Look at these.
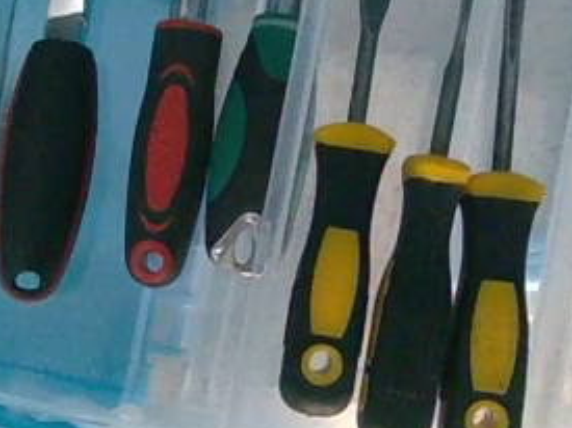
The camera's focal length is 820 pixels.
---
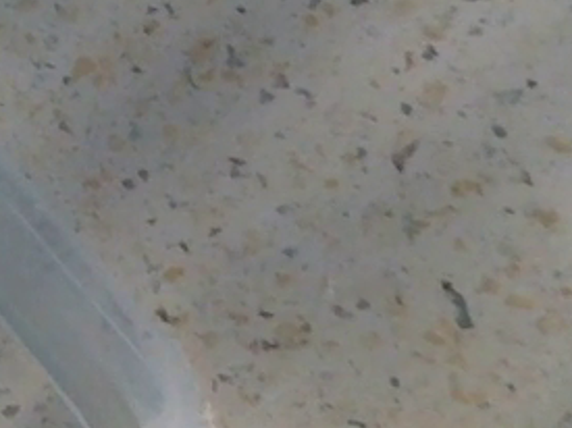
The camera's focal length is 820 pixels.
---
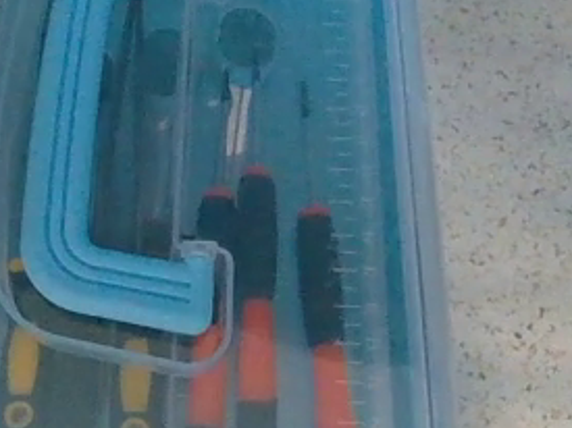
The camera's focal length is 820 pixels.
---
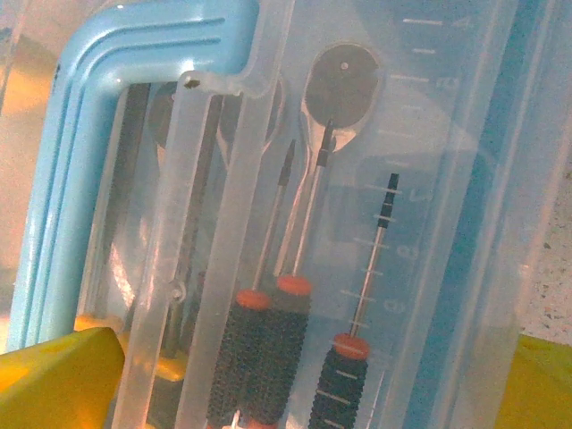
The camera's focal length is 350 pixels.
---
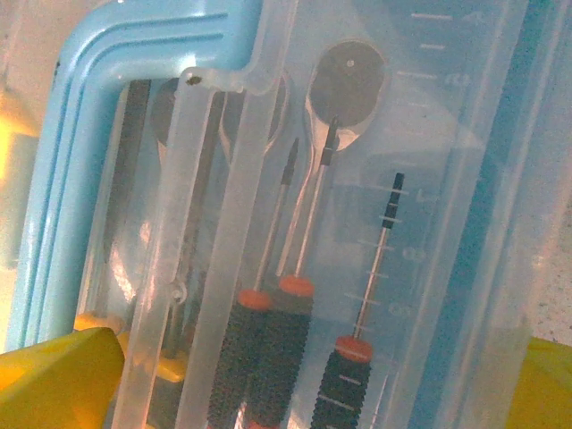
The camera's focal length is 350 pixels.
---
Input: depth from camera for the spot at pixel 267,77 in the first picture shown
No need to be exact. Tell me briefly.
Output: Approximately 20 centimetres.
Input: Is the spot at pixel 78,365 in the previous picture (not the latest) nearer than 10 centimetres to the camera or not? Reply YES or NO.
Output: YES
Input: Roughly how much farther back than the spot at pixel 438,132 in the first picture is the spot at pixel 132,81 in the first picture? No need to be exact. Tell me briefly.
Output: 4 centimetres more distance.
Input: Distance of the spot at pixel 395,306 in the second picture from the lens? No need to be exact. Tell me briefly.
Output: Maybe 13 centimetres.
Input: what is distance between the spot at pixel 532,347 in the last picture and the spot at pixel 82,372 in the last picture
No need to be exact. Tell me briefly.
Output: Close to 10 centimetres.
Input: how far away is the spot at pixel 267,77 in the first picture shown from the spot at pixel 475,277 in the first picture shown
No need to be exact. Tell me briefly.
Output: approx 7 centimetres
